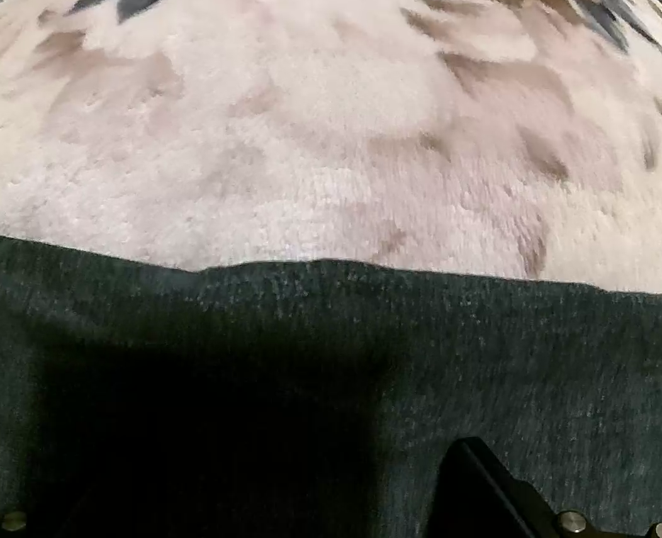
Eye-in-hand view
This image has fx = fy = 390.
the surface at x=583, y=374 z-depth: 5 inches
lens-to-surface at x=393, y=360 distance: 5 inches
the surface at x=375, y=504 vs the surface at x=528, y=355 nearer: the surface at x=375, y=504
the surface at x=515, y=444 camera depth: 5 inches
distance the surface at x=375, y=504 to the surface at x=515, y=444: 2 inches
estimated 3D distance, the surface at x=528, y=355 to the surface at x=494, y=416: 1 inch
